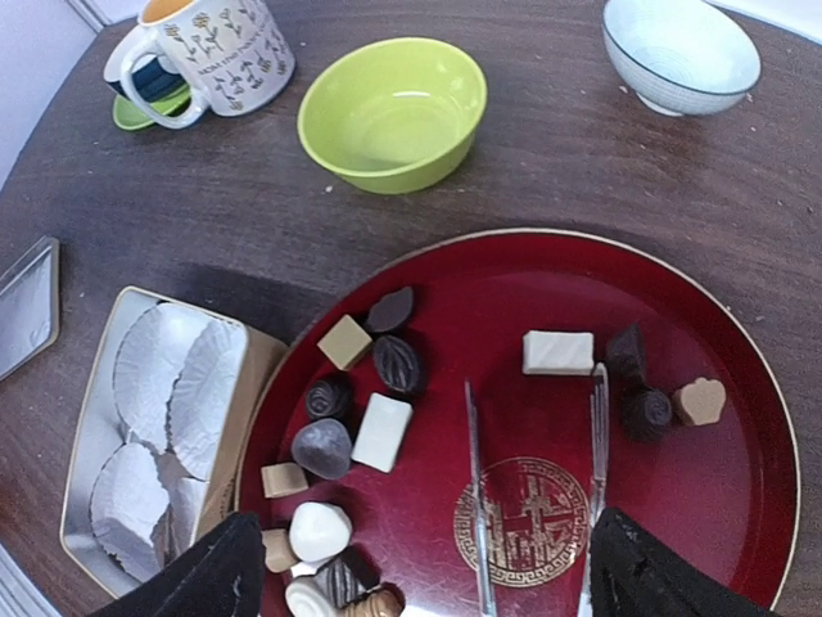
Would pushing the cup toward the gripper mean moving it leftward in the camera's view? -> no
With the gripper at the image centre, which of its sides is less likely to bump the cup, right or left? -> right
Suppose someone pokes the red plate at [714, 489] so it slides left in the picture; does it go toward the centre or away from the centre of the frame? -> toward the centre
